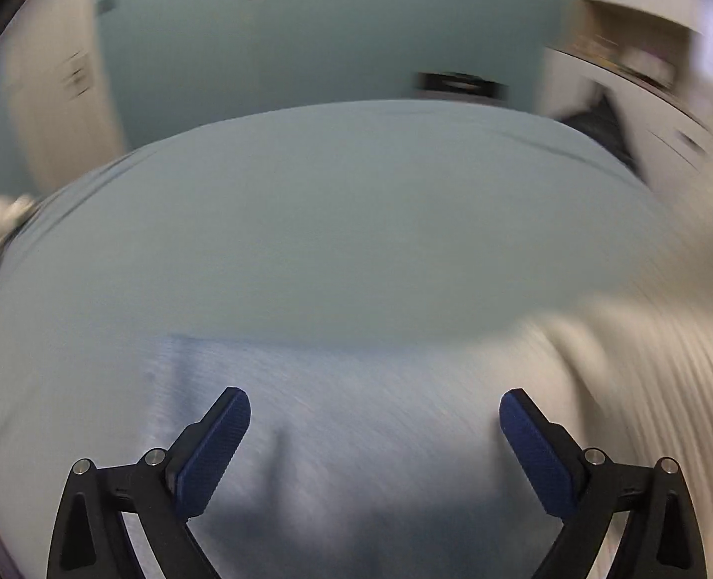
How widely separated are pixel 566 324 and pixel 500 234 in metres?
0.121

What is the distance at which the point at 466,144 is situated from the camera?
1.495 feet

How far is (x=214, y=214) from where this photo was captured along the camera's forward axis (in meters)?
0.355

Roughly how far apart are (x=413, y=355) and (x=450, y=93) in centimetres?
162.4

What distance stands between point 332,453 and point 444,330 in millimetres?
119

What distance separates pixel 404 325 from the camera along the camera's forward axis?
22.4 cm

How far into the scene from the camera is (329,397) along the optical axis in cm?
18.8

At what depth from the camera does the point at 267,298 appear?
0.251 metres

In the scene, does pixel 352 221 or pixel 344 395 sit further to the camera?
pixel 352 221

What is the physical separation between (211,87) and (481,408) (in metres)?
1.833

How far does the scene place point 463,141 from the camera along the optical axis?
1.514ft

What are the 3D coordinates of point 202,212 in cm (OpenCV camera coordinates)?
(-20.5, -10.3, 36.1)

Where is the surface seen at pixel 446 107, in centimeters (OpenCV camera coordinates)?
(20.1, -42.7, 59.7)

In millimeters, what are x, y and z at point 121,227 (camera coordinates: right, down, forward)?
(-372, -99, 368)

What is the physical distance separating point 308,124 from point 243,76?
118.7cm

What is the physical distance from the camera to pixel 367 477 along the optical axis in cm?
15.4

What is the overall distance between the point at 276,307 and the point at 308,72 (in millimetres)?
1568

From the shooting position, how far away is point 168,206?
38.5cm

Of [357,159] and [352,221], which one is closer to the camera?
[352,221]

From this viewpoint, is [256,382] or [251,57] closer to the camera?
[256,382]

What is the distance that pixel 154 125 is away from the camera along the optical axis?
1.347 metres

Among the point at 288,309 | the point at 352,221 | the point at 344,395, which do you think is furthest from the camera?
the point at 352,221

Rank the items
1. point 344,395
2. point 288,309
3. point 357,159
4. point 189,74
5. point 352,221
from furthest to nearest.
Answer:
1. point 189,74
2. point 357,159
3. point 352,221
4. point 288,309
5. point 344,395
